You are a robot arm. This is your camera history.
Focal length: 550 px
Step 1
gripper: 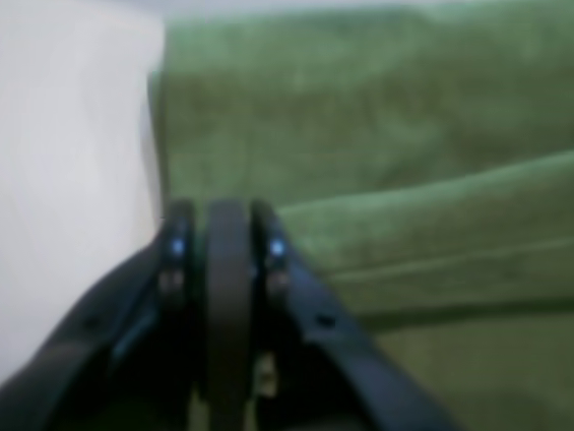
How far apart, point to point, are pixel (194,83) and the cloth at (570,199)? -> 10 centimeters.
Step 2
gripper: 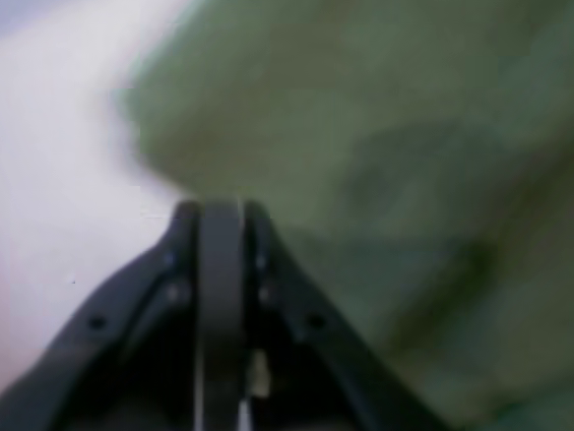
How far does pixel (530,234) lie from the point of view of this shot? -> 15 centimeters.
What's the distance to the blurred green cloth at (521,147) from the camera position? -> 14 centimeters.
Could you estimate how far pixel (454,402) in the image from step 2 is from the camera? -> 16 centimeters.
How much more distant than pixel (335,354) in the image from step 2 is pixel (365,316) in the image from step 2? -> 8 centimeters.
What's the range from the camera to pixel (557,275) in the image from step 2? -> 15 centimeters.
